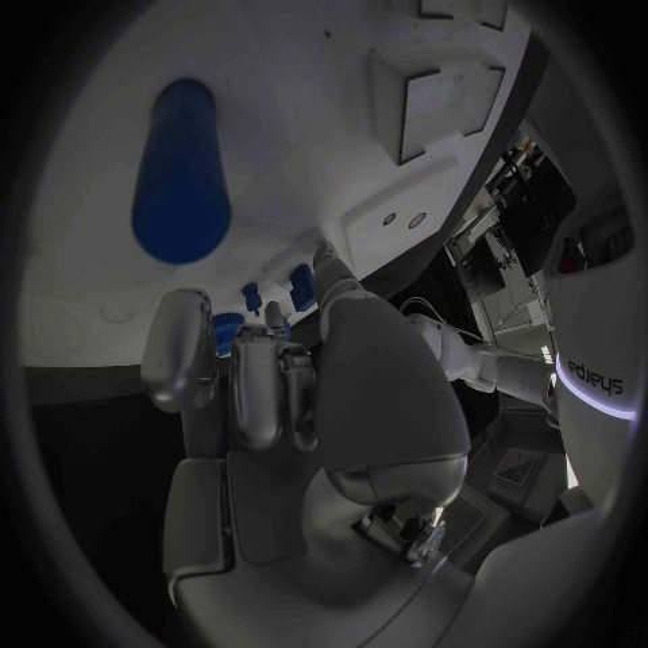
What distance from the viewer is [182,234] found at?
0.022 metres

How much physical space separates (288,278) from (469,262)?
1.582 meters

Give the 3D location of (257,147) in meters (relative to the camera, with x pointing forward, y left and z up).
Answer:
(0.048, 0.021, 0.047)

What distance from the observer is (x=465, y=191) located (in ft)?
0.537

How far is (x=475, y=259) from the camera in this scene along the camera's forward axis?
1.038 metres

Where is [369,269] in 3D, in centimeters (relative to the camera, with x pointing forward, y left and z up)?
(24.4, -7.1, 6.0)

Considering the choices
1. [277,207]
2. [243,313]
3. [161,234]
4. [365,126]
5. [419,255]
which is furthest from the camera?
[419,255]

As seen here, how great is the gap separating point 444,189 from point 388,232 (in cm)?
7.2

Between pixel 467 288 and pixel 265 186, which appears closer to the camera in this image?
pixel 265 186

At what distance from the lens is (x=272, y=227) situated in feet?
0.340

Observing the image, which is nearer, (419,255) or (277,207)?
(277,207)

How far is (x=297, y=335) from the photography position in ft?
1.313

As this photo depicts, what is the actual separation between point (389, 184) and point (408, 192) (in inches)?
0.77

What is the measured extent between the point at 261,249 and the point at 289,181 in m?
0.046

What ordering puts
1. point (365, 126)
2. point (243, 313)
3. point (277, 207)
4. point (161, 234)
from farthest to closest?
1. point (243, 313)
2. point (277, 207)
3. point (365, 126)
4. point (161, 234)

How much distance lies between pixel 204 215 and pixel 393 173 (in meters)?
0.129

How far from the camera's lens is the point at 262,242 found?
0.364 feet

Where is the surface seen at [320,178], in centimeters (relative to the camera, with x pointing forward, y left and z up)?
(8.8, -0.1, 6.4)

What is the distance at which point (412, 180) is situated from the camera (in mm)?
112

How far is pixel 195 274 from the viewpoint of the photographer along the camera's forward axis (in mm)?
99

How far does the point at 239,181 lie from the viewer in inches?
2.20

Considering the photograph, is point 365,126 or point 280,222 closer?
point 365,126

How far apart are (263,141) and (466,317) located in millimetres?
1525
